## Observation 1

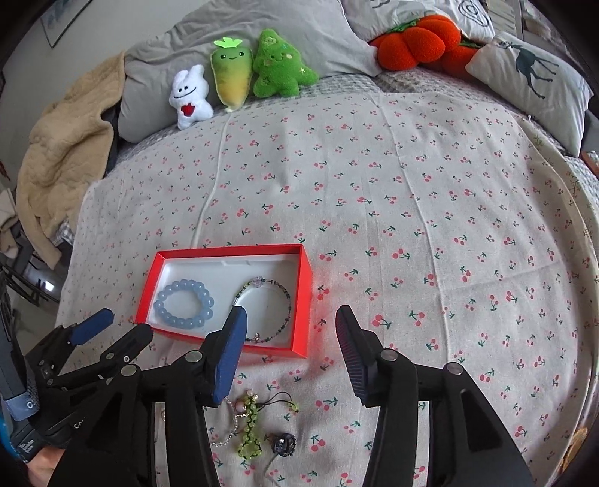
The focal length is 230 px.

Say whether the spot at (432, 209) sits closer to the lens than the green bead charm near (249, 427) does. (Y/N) N.
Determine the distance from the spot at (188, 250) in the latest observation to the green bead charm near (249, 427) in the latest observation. 0.193 meters.
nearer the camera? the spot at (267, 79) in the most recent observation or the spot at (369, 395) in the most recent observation The spot at (369, 395) in the most recent observation.
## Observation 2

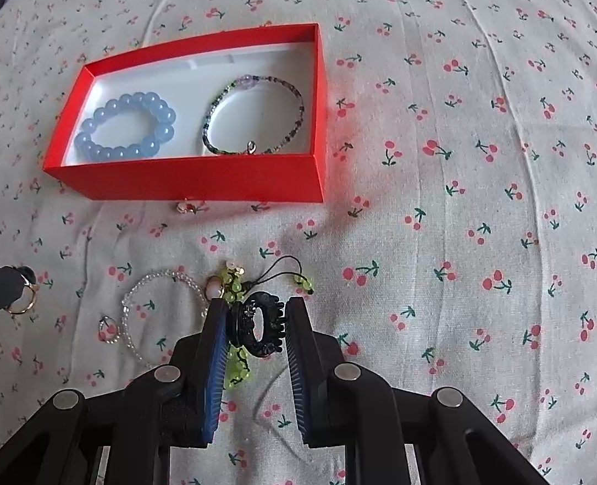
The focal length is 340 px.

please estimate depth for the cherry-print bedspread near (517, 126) 0.184 meters.
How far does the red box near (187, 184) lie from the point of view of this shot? 0.187 meters.
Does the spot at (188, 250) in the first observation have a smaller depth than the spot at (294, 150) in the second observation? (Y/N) N.
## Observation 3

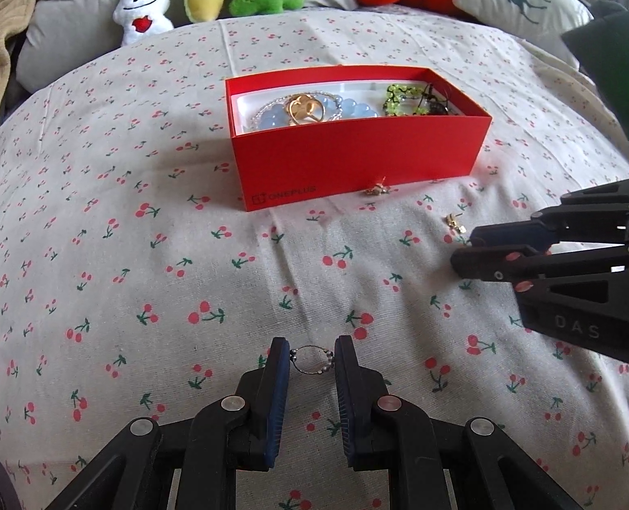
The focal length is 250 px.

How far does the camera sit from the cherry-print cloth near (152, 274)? 0.153 meters.
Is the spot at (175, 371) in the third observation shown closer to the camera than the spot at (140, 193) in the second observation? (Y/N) Y.
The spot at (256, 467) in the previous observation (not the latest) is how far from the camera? 0.153 meters.
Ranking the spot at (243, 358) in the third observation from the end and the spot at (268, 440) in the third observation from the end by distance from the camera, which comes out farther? The spot at (243, 358) in the third observation from the end.
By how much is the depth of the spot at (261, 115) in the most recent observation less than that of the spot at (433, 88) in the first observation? 0.179 meters.
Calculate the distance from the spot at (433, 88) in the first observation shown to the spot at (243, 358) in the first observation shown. 0.651 meters.
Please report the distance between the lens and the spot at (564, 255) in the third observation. 0.091 meters.
